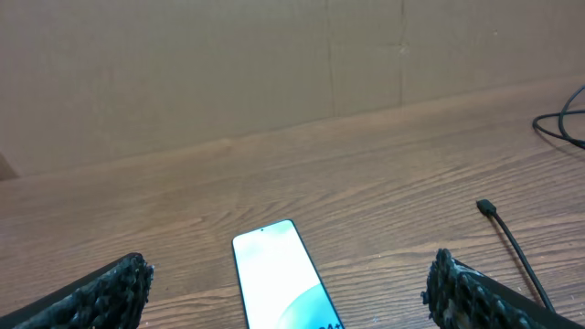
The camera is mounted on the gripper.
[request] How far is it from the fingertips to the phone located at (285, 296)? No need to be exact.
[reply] Roughly 19 cm.
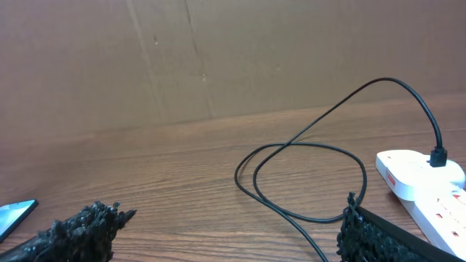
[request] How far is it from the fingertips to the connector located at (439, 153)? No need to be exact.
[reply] Roughly 29 cm.
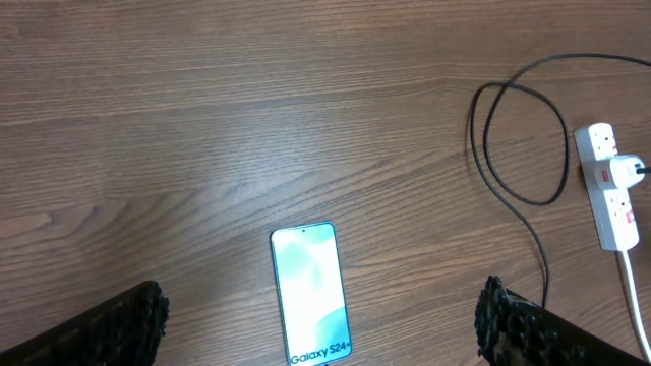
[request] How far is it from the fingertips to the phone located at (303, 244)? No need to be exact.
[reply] Roughly 29 cm.
